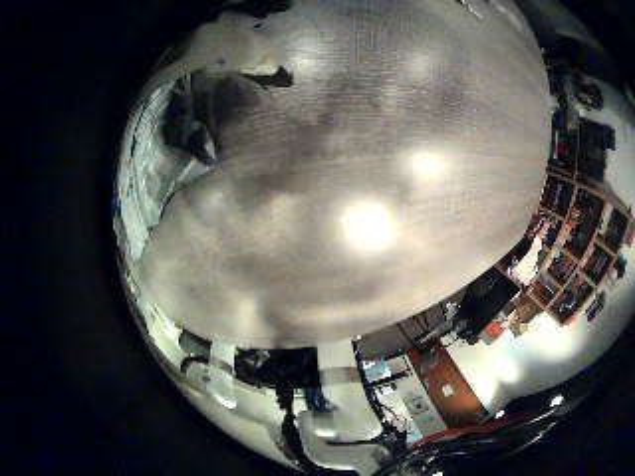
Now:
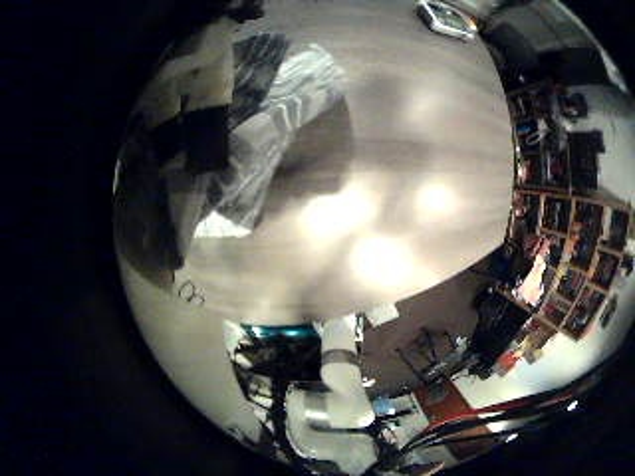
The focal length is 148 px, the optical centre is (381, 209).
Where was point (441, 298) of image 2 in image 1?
hidden
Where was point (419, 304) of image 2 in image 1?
hidden
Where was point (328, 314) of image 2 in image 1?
[319, 341]
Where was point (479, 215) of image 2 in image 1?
[512, 213]
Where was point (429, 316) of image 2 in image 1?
hidden
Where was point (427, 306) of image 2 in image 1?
hidden
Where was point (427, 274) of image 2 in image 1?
[441, 290]
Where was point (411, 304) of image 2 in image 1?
hidden
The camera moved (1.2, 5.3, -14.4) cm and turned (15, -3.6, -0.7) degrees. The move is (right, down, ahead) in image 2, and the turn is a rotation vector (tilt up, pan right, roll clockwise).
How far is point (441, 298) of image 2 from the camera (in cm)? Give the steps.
Same point in image 1: hidden, so can't triangulate
Depth by eye: about 144.0 cm
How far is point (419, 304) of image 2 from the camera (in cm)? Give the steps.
Same point in image 1: hidden, so can't triangulate
Depth by eye: about 137.3 cm
